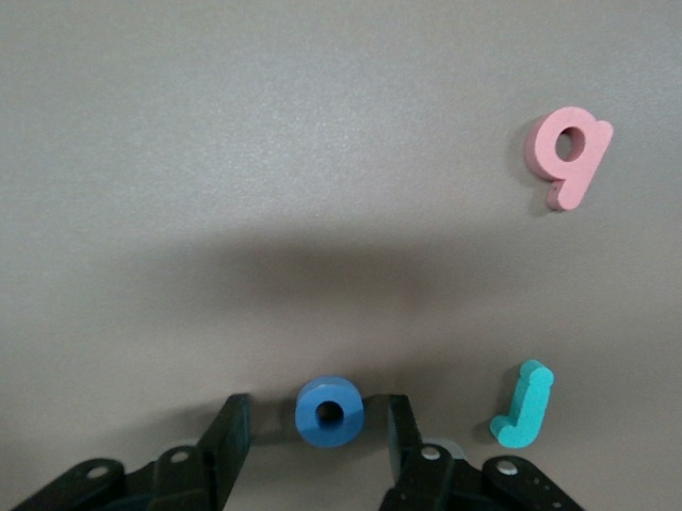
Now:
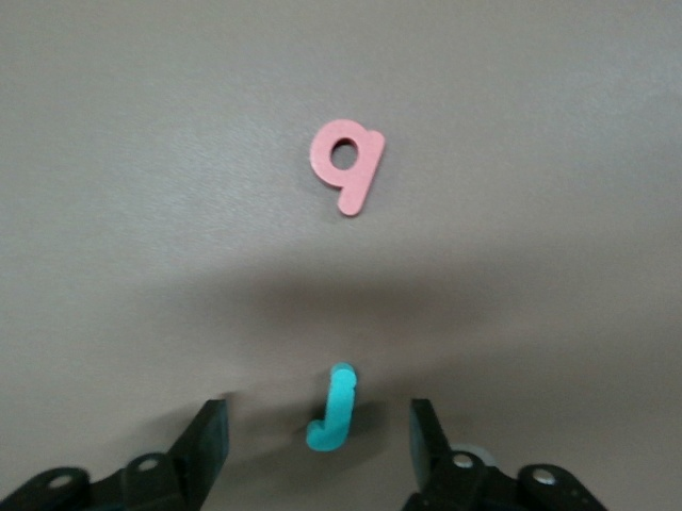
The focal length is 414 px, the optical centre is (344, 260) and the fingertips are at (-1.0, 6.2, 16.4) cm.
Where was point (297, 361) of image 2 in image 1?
[488, 356]
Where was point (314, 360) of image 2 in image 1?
[503, 356]
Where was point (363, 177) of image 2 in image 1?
[587, 170]
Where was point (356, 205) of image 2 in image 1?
[576, 200]
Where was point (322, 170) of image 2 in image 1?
[545, 160]
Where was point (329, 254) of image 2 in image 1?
[533, 249]
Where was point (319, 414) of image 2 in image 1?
[503, 410]
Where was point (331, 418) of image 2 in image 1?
[525, 416]
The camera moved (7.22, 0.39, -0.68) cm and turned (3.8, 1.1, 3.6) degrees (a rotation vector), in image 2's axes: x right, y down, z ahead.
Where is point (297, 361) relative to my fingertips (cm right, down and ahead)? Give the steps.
Match in image 1: (488, 356)
Lens distortion: small
Without the rotation = (488, 356) rotated by (-3.8, -1.1, -3.6) degrees = (488, 376)
Shift in x = 488 − 297 = 191 px
Pixels from centre = 488 − 344 = 144 px
Depth = (focal length × move right − pixels from centre × move ahead) ÷ shift = (414 × 7.22 − 144 × (-0.68)) ÷ 191 = (2989.08 − (-97.92)) ÷ 191 = 3087 ÷ 191 = 16.2 cm
Right of the camera = (x − centre x) × depth ÷ focal length = (297 − 344) × 16.2 ÷ 414 = -1.8 cm
Down from the camera = (y − centre y) × depth ÷ focal length = (361 − 260) × 16.2 ÷ 414 = 4.0 cm
Offset = (right, down, depth) − fingertips = (-1.8, 4.0, 16.2) − (-1.0, 6.2, 16.4) = (-0.8, -2.2, -0.2) cm
Between the fingers? no
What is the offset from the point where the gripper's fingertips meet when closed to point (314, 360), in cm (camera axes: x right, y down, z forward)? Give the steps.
Match in image 1: (503, 356)
Lens distortion: small
Without the rotation = (503, 356) rotated by (-3.8, -1.1, -3.6) degrees = (503, 374)
Shift in x = 503 − 314 = 189 px
Pixels from centre = 503 − 344 = 159 px
Depth = (focal length × move right − pixels from centre × move ahead) ÷ shift = (414 × 7.22 − 159 × (-0.68)) ÷ 189 = (2989.08 − (-108.12)) ÷ 189 = 3097.2 ÷ 189 = 16.4 cm
Right of the camera = (x − centre x) × depth ÷ focal length = (314 − 344) × 16.4 ÷ 414 = -1.2 cm
Down from the camera = (y − centre y) × depth ÷ focal length = (360 − 260) × 16.4 ÷ 414 = 4.0 cm
Offset = (right, down, depth) − fingertips = (-1.2, 4.0, 16.4) − (-1.0, 6.2, 16.4) = (-0.2, -2.2, 0.0) cm
Between the fingers? no
